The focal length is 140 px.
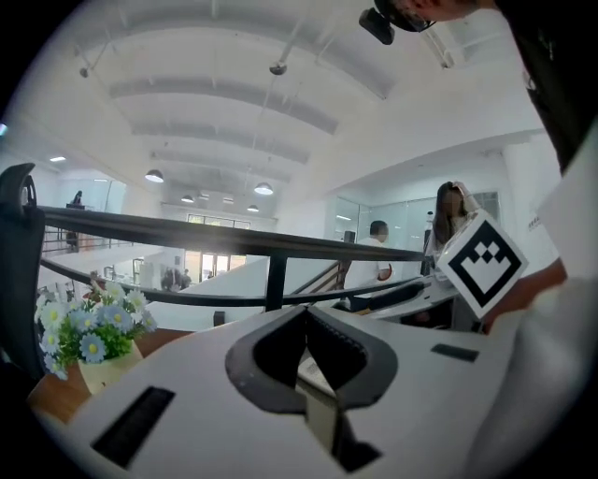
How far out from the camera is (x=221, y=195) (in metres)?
5.40

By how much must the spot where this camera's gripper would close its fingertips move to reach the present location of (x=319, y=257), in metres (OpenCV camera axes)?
(0.058, 0.017, 0.415)

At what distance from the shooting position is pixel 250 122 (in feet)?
8.94

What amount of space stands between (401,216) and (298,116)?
3.53 metres

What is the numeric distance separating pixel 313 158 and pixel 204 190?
4.75m

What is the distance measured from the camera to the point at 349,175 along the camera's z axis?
2405 mm

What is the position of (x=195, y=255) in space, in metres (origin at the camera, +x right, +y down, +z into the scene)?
(-5.075, 0.804, 5.832)

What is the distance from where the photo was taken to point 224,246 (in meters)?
0.38

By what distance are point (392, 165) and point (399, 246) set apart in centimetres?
248.4

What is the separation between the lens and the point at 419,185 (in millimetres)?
2698

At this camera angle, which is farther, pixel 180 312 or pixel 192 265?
pixel 192 265

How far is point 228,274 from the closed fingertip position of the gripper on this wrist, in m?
1.87

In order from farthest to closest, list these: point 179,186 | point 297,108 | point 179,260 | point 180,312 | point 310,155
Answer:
point 179,260
point 179,186
point 310,155
point 297,108
point 180,312

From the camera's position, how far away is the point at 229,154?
3.81 metres

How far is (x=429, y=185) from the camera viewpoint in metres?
2.49

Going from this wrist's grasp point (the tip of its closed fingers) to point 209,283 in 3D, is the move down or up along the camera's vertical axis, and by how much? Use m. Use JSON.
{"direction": "down", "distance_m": 0.510}

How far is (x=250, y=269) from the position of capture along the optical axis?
5.732ft

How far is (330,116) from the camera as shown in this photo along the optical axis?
2.50 meters

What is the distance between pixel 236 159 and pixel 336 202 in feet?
11.62

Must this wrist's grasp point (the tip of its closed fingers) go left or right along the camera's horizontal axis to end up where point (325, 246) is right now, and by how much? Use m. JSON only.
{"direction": "right", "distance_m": 0.081}

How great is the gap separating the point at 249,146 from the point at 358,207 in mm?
3674

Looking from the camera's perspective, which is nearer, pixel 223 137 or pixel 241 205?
pixel 223 137

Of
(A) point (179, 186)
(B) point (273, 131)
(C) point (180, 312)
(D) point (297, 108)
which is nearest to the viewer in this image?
(C) point (180, 312)

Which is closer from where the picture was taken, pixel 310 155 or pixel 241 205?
pixel 310 155

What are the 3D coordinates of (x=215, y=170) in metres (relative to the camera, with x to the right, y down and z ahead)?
(-3.164, -2.516, 4.423)

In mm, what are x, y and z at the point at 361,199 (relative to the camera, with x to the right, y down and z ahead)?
(1779, -1179, 3956)

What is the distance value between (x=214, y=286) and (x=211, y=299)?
4.899 feet
